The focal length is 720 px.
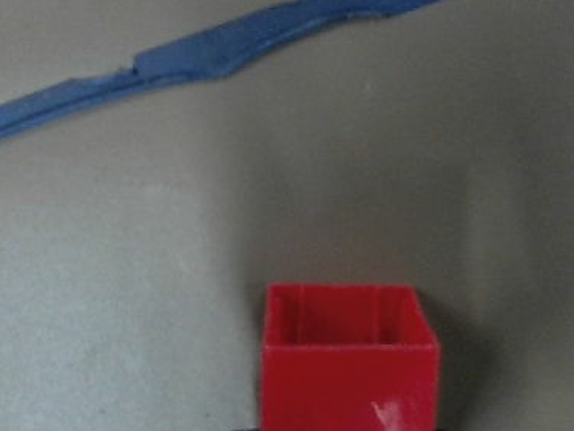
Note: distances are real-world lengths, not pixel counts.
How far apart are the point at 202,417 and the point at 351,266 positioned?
0.161 ft

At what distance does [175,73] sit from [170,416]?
77 millimetres

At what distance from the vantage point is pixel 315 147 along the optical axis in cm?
14.9

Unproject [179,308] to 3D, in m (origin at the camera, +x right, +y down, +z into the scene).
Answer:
(-0.024, 0.020, 0.158)

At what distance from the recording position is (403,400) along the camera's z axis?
0.418 ft

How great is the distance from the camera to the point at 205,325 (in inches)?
6.24

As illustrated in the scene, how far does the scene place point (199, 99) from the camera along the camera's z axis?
147 mm

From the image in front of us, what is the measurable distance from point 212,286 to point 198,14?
0.06 metres

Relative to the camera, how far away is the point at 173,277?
15.6 cm

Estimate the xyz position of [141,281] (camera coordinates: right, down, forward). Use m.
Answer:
(-0.032, 0.014, 0.156)

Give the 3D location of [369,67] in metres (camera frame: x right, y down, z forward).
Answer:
(0.017, -0.030, 0.145)

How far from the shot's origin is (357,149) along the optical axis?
5.87 inches

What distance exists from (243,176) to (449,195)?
0.143 feet

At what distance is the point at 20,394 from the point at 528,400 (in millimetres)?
115

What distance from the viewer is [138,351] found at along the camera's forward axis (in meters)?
0.16

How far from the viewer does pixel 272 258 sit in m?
0.15

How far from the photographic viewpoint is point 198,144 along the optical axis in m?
0.15

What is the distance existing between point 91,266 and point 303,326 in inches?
1.87
